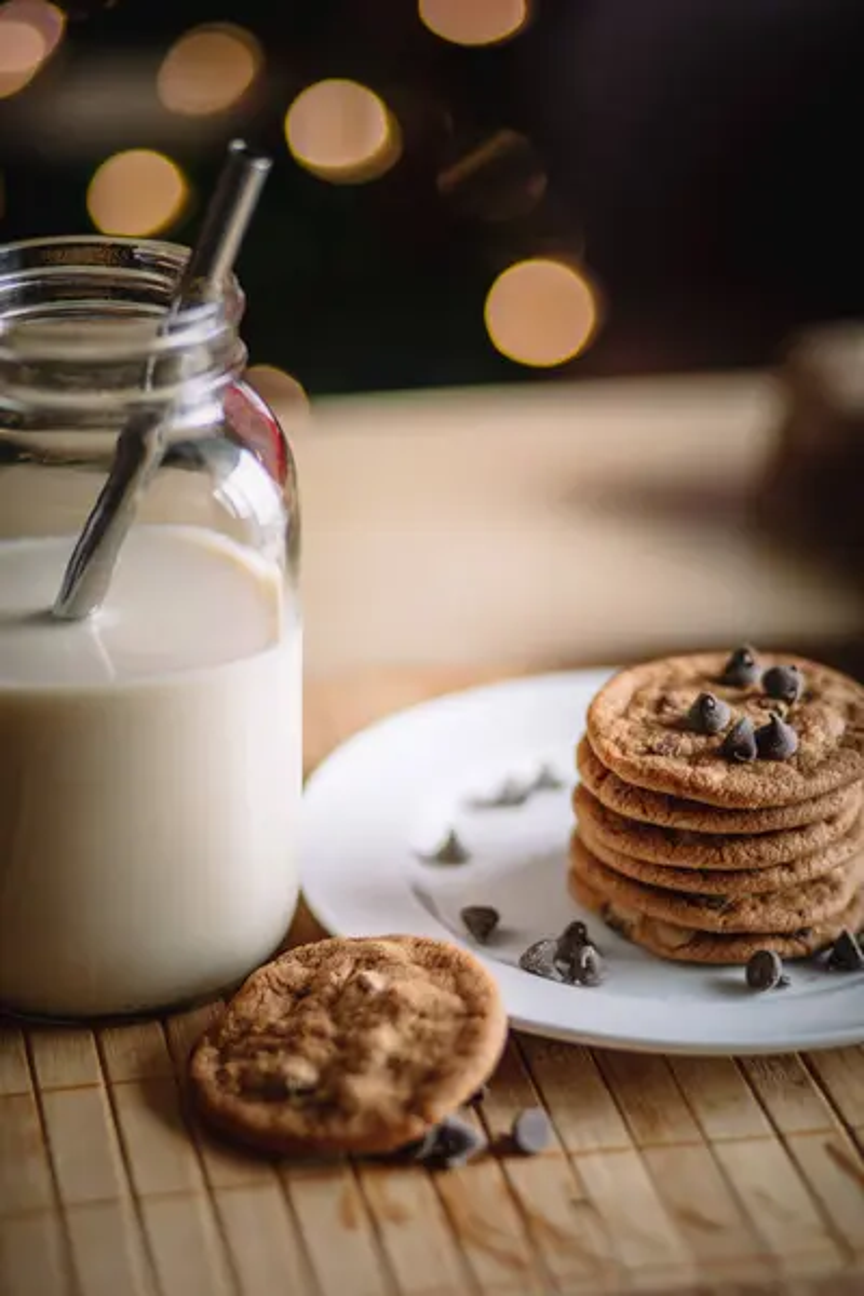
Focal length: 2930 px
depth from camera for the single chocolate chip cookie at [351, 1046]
579 millimeters

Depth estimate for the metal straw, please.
584 millimeters

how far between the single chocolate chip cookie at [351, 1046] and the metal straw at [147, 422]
130 millimeters

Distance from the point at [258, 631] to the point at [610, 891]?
98 millimeters

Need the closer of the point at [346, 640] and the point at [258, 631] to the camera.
the point at [258, 631]

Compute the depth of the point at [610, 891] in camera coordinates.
638 millimeters

